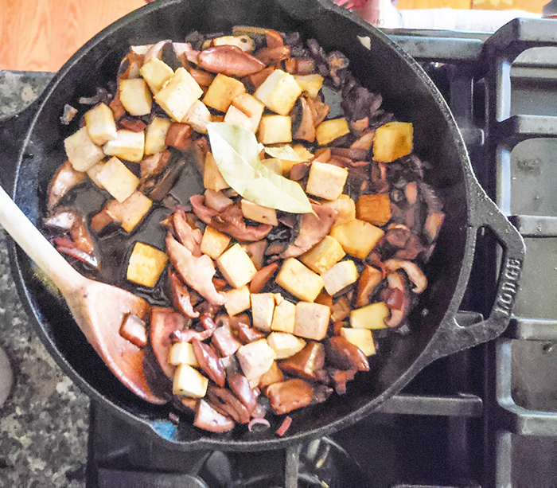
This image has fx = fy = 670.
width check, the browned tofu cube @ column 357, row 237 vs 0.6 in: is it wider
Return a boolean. True
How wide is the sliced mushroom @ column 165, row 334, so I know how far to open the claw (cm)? Around 2.4 cm, I'd say.
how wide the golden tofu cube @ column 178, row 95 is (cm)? 2.5 cm, roughly.
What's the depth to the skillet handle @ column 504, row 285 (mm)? That's 409 mm.
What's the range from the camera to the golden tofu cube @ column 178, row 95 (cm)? 46.5 cm or so.
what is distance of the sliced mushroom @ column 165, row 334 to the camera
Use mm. It's 466 mm away.
